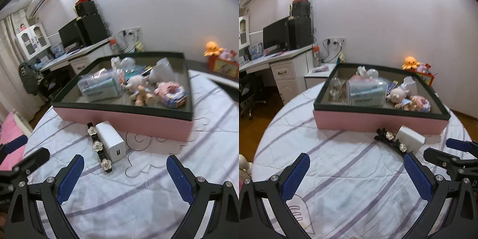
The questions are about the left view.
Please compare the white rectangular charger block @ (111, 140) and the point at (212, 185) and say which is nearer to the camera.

point at (212, 185)

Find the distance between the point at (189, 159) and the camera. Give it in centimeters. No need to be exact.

13

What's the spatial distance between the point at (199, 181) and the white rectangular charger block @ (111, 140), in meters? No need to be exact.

0.11

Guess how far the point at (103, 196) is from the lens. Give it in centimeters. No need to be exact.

13

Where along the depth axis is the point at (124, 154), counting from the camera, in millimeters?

159

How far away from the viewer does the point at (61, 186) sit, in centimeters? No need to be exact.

6

